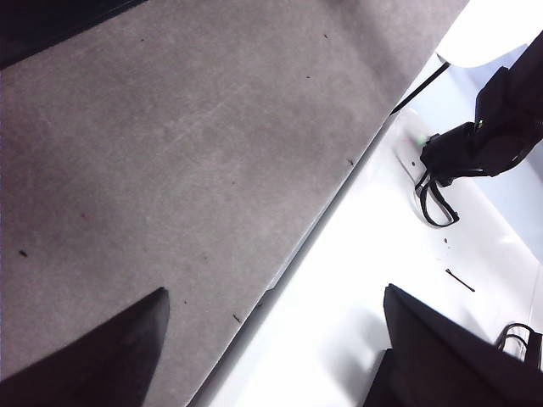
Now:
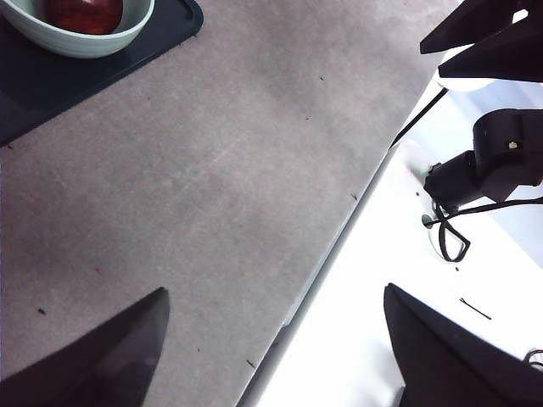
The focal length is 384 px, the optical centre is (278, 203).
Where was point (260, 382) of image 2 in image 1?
[245, 338]
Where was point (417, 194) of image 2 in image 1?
[413, 164]
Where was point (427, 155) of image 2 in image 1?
[425, 126]
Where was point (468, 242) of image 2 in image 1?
[459, 216]
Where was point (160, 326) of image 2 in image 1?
on the gripper
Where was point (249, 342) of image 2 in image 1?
[236, 298]
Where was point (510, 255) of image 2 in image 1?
[498, 231]
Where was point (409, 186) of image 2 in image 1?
[406, 155]
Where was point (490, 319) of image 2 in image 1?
[474, 291]
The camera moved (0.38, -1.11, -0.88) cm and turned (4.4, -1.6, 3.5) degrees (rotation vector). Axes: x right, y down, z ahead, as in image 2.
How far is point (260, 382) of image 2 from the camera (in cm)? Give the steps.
In image 1: (245, 338)
Lens distortion: small
With the camera's turn undone = (245, 338) rotated by (-4.4, 1.6, -3.5) degrees = (264, 373)
Shift in y = 373 - 382 = -9 px, too small to triangulate
Estimated depth ≈ 31.6 cm
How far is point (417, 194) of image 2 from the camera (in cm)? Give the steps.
In image 1: (413, 164)
Lens distortion: small
With the camera's turn undone = (413, 164) rotated by (-4.4, 1.6, -3.5) degrees = (423, 185)
Shift in y = 185 - 194 = -9 px, too small to triangulate
Estimated depth ≈ 49.7 cm
